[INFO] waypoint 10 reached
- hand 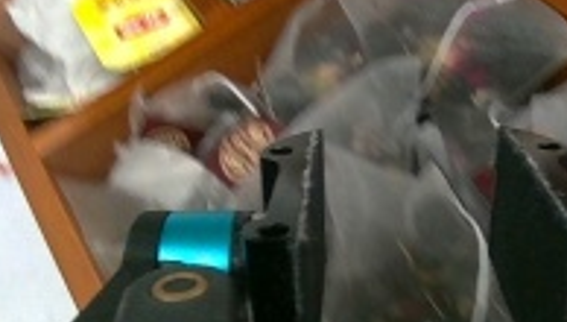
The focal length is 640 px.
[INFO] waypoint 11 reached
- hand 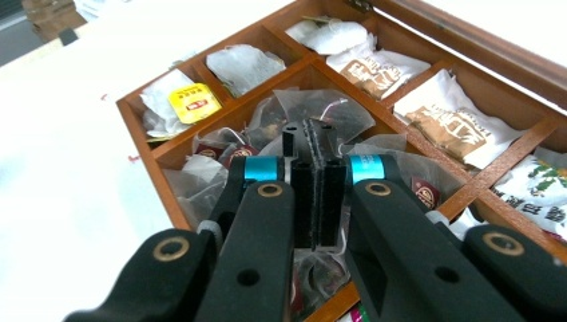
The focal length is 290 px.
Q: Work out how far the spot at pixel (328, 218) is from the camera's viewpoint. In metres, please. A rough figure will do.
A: 0.10m.
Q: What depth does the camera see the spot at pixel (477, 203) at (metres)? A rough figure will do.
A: 0.13m.
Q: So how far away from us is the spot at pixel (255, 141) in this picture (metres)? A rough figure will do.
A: 0.17m.
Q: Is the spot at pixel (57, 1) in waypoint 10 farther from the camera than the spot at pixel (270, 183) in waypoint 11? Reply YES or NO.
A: YES.
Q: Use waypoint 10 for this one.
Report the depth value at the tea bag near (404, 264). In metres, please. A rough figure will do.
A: 0.12m.
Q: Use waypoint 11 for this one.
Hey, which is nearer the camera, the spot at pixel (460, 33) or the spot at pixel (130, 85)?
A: The spot at pixel (460, 33).
